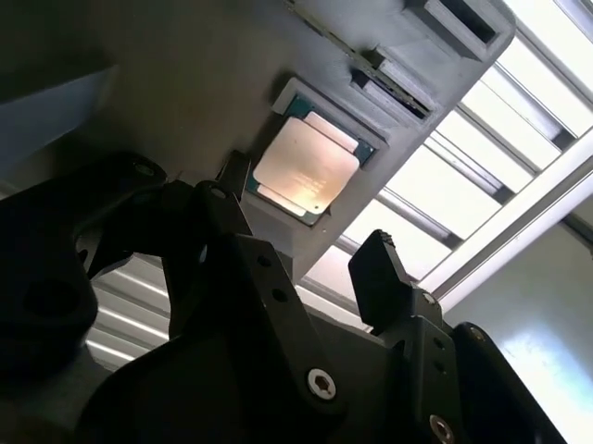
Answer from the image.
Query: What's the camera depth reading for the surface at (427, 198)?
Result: 21.3 cm
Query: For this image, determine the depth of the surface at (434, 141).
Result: 19.6 cm
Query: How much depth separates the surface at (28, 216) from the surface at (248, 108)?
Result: 10.8 cm
